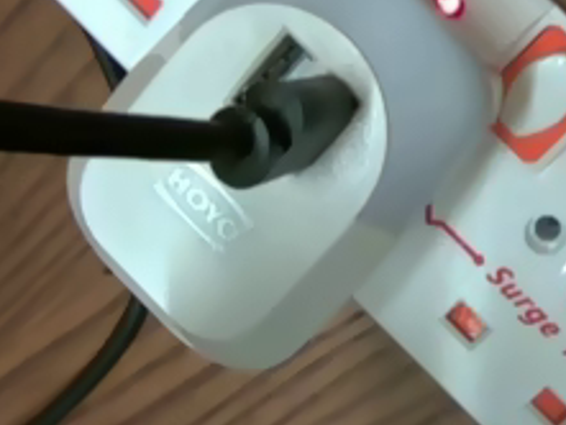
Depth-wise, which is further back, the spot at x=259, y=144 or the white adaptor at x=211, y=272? the white adaptor at x=211, y=272
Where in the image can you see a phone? no phone visible
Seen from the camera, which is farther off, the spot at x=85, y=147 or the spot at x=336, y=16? the spot at x=336, y=16
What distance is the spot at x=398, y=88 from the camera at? about 11cm
